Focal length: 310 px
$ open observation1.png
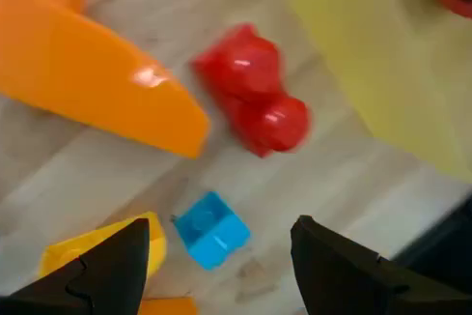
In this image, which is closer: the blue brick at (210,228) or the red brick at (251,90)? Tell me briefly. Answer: Pretty sure it's the red brick.
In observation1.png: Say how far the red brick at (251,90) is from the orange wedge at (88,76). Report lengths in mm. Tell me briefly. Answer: That's roughly 68 millimeters.
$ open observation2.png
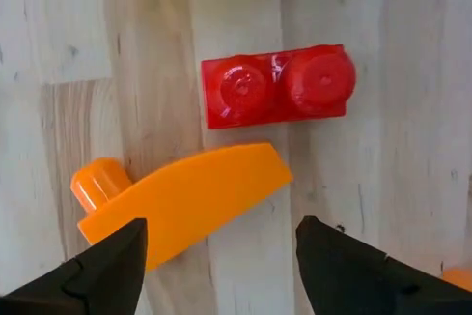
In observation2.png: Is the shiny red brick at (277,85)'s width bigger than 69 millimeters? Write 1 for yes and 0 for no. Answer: 0
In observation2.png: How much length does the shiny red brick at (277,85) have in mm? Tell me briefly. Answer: About 61 millimeters.
